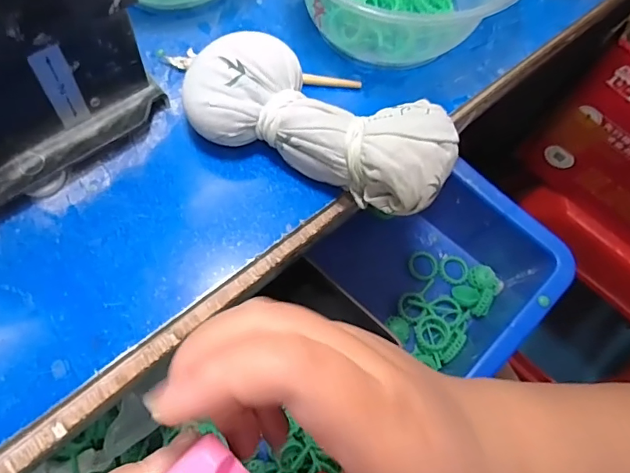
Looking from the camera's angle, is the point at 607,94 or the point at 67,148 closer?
the point at 67,148

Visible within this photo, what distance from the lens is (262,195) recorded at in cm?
24.6

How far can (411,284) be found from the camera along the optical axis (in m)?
0.392

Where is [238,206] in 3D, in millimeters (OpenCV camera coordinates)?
(-41, -16, 242)

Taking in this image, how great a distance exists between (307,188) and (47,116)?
137 millimetres

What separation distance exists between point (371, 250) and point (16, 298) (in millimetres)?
261

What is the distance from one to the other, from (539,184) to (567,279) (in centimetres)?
32.0

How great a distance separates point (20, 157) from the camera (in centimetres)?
22.2

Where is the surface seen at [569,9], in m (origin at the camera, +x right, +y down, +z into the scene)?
(0.164, -0.149, 0.319)

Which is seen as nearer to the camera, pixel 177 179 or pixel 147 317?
pixel 147 317

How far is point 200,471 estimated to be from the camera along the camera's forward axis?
140mm

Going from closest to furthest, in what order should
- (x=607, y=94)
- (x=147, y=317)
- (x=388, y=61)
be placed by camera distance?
(x=147, y=317) < (x=388, y=61) < (x=607, y=94)

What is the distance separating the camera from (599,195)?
21.98 inches

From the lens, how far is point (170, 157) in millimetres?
250

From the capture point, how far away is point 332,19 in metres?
0.272

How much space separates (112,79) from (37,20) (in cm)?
5.5

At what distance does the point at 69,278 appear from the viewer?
21.8 centimetres

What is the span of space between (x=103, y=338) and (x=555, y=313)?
103.8 centimetres

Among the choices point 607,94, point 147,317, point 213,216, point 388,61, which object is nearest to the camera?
point 147,317

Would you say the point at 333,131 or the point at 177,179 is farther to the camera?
the point at 177,179

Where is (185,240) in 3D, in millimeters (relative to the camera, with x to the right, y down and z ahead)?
(-66, 2, 232)

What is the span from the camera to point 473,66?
294mm
